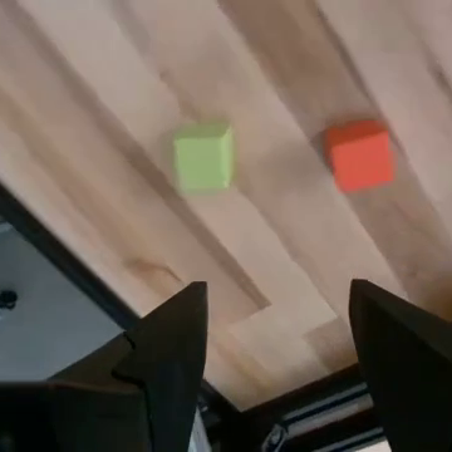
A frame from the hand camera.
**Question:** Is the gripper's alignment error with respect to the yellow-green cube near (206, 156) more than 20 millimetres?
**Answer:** Yes.

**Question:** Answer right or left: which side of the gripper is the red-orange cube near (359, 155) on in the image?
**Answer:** Right.

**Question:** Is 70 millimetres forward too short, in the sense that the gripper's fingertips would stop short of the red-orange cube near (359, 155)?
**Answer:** Yes.

